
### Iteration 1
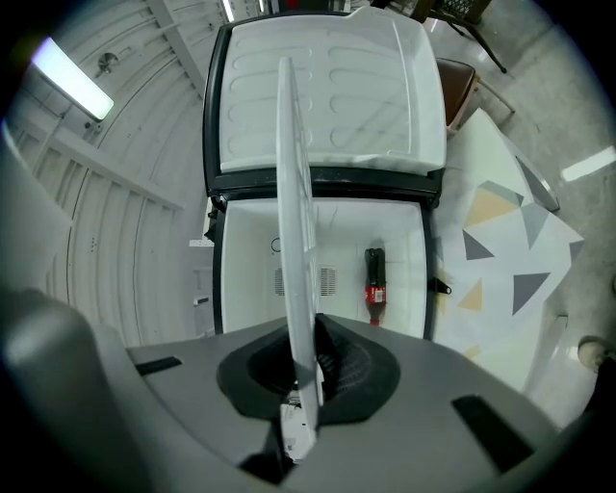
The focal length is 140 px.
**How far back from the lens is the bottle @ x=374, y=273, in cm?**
Somewhere near 40.5 centimeters.

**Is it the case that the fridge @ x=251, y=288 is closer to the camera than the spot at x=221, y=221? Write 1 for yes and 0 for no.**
0

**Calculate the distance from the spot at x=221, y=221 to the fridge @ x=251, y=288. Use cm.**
My estimate is 19.0 centimeters.

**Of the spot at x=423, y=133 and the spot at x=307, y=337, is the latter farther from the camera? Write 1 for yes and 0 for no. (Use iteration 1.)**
0


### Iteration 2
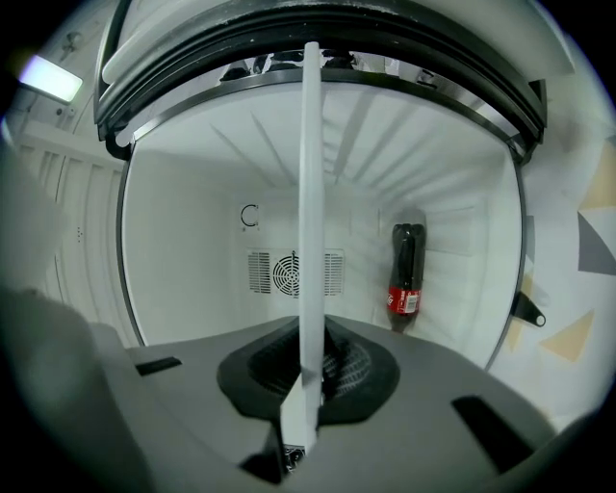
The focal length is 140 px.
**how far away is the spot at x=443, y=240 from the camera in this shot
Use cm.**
That's 18.6 centimeters.

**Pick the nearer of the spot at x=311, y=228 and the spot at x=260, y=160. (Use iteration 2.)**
Looks like the spot at x=311, y=228.

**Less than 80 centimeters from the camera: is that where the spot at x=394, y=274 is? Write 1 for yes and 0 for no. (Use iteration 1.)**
1

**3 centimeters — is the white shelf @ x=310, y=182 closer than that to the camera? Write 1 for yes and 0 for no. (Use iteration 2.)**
0

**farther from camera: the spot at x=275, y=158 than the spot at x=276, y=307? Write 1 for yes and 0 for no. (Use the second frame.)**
0

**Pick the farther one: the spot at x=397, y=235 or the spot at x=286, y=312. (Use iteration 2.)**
The spot at x=286, y=312 sits farther back.

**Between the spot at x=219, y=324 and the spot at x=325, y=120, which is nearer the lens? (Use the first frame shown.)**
The spot at x=325, y=120 is closer.

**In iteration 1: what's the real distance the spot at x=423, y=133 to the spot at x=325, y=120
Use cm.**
Best guess: 16.1 centimeters.

